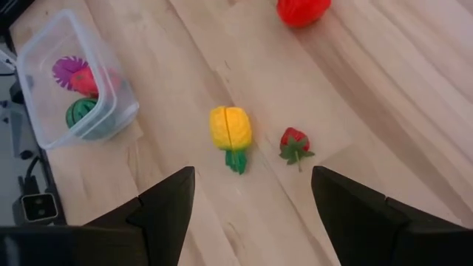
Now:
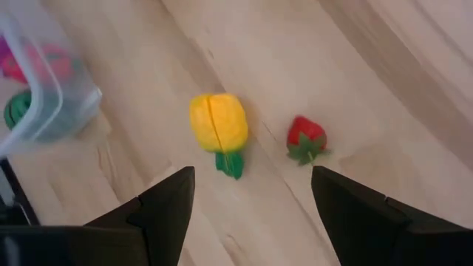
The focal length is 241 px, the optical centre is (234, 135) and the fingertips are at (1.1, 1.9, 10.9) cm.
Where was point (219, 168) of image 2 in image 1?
[227, 163]
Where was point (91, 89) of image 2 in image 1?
[131, 102]
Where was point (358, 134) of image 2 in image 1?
[333, 143]
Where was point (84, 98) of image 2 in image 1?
[125, 109]
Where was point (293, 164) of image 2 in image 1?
[283, 163]
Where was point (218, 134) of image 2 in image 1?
[230, 134]
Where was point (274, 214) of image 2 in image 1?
[268, 205]
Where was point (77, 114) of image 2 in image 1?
[119, 121]
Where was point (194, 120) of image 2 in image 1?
[213, 123]
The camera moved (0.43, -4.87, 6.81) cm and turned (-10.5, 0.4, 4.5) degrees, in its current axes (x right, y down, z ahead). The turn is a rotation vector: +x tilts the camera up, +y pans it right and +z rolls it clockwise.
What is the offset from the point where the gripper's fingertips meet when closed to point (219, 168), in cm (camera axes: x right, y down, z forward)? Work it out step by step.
In image 1: (227, 163)
Lens distortion: small
Corrected for the turn = (227, 163) rotated by (10.5, -0.4, -4.5) degrees = (226, 119)
Shift in y = 119 - 168 = -49 px
Pixels from centre = 119 - 135 = -16 px
Depth = (focal length × move down - pixels from centre × move ahead) / shift = (241 × (-4.87) - (-16) × 6.81) / (-49) = (-1173.67 - (-108.96)) / (-49) = -1064.71 / (-49) = 21.7 cm
Right of the camera = (x - centre x) × depth / focal length = (219 - 234) × 21.7 / 241 = -1.4 cm
Down from the camera = (y - centre y) × depth / focal length = (168 - 135) × 21.7 / 241 = 3.0 cm
From the fingertips = (right, down, depth) - fingertips = (-1.4, 3.0, 21.7) - (1.1, 1.9, 10.9) = (-2.5, 1.1, 10.8) cm
Would the fingertips close on that exact spot? no
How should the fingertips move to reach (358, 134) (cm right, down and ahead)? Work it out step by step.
In image 1: (333, 143)
Lens distortion: small
Corrected for the turn = (333, 143) rotated by (10.5, -0.4, -4.5) degrees = (331, 91)
Shift in y = 91 - 134 = -43 px
Pixels from centre = 91 - 135 = -44 px
Depth = (focal length × move down - pixels from centre × move ahead) / shift = (241 × (-4.87) - (-44) × 6.81) / (-43) = (-1173.67 - (-299.64)) / (-43) = -874.03 / (-43) = 20.3 cm
Right of the camera = (x - centre x) × depth / focal length = (358 - 234) × 20.3 / 241 = 10.4 cm
Down from the camera = (y - centre y) × depth / focal length = (134 - 135) × 20.3 / 241 = -0.1 cm
From the fingertips = (right, down, depth) - fingertips = (10.4, -0.1, 20.3) - (1.1, 1.9, 10.9) = (9.3, -2.0, 9.4) cm
Would the fingertips close on that exact spot? no
